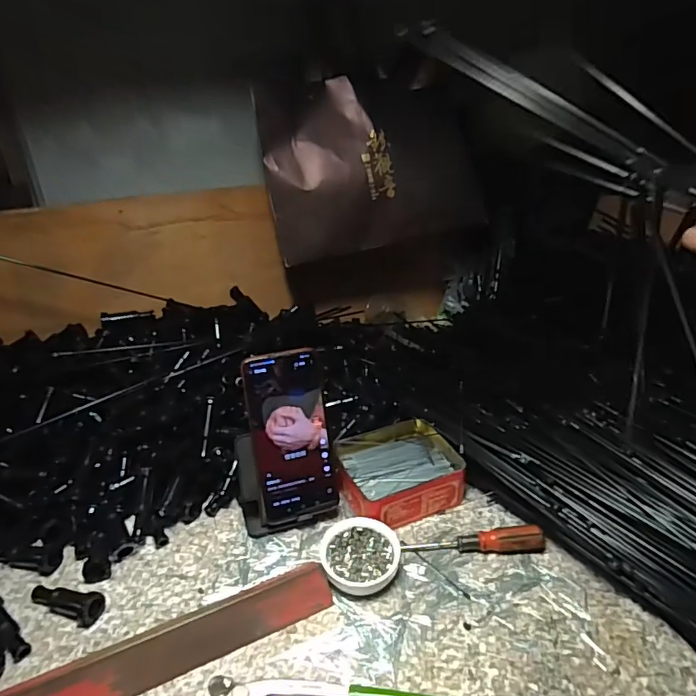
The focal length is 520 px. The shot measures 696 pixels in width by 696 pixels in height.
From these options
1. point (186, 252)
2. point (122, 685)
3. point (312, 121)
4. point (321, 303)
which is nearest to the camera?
point (122, 685)

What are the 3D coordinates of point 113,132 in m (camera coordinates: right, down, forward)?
(-0.344, -0.316, 0.760)

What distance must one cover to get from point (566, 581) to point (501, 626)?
0.084 m

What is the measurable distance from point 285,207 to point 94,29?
373mm

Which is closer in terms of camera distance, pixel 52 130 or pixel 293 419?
pixel 293 419

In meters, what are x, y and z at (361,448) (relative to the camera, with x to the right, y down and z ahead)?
(0.016, 0.116, 0.599)

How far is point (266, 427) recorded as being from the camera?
0.508 metres

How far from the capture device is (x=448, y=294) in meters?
0.801

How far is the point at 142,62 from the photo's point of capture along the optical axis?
0.764m

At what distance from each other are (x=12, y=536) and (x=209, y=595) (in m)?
0.221

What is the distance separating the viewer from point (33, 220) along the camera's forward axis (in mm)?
615

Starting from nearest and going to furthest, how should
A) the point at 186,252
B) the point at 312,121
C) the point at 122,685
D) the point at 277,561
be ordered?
the point at 122,685 → the point at 277,561 → the point at 312,121 → the point at 186,252

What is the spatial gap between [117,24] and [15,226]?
337mm

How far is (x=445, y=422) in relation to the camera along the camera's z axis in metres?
0.566

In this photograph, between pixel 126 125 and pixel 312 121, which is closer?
pixel 312 121

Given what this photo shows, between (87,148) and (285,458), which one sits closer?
(285,458)

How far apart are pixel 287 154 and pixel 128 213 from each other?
0.712ft

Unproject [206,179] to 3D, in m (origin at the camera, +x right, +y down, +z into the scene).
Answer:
(-0.240, -0.284, 0.875)

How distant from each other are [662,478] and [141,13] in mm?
874

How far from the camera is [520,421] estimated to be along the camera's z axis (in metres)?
0.539

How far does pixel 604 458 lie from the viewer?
0.477 meters

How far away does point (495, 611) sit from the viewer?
1.481 feet

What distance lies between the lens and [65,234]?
24.65 inches
